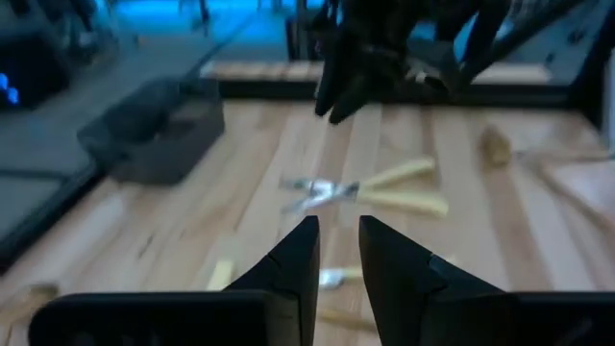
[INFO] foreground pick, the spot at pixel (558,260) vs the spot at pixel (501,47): the spot at pixel (558,260)
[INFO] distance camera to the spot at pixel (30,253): 371 millimetres
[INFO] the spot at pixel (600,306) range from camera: 35 millimetres
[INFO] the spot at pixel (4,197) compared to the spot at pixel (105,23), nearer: the spot at pixel (4,197)
